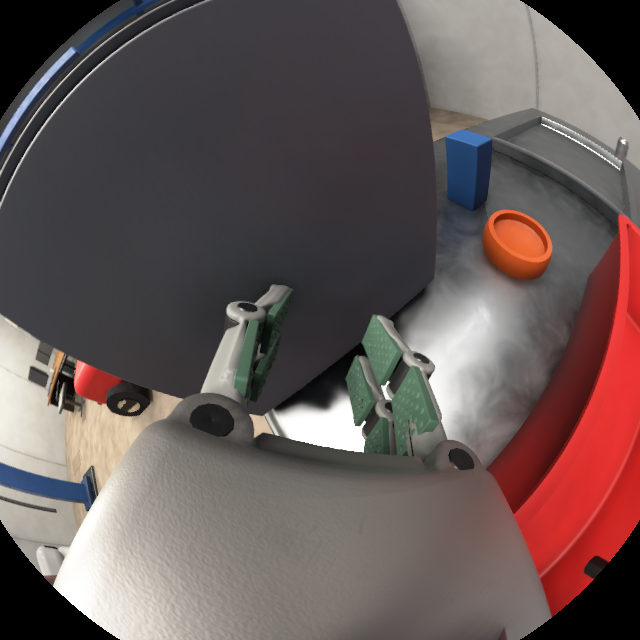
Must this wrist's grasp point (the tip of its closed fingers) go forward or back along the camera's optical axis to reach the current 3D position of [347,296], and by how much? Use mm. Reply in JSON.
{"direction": "forward", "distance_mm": 61}

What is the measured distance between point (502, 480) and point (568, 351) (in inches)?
6.81

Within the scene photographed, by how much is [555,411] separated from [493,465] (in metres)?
0.08

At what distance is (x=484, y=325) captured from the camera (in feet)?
0.75

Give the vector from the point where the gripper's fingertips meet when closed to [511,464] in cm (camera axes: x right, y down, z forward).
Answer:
(16.6, 10.9, -0.9)

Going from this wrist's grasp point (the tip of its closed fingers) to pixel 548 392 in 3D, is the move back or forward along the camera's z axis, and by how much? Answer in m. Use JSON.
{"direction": "forward", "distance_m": 0.018}

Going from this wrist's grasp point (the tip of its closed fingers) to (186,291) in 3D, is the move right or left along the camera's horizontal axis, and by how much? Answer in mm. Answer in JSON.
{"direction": "left", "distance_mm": 73}

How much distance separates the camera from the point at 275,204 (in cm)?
10.3

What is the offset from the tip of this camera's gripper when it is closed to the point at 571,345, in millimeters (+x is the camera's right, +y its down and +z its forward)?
(295, 13, 19)

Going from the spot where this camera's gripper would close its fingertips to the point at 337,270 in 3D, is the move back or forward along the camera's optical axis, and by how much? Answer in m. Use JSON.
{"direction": "forward", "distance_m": 0.033}

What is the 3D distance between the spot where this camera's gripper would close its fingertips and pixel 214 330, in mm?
71

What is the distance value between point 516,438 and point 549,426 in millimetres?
55

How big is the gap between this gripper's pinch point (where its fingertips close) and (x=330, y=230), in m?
0.07

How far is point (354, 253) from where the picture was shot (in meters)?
0.16

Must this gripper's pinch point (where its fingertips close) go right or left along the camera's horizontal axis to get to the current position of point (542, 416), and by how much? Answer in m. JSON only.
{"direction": "right", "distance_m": 0.211}

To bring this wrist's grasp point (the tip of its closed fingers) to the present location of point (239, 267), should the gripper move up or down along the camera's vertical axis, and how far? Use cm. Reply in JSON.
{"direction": "up", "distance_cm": 4.6}

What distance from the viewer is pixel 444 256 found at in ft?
0.95

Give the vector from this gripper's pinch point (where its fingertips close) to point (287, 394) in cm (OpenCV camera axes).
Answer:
(-3.9, 7.0, 12.9)

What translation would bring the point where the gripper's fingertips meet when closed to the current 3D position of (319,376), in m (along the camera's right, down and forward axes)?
(-0.002, 0.054, 0.154)

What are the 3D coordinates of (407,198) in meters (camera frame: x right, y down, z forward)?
(0.066, -0.091, 0.145)
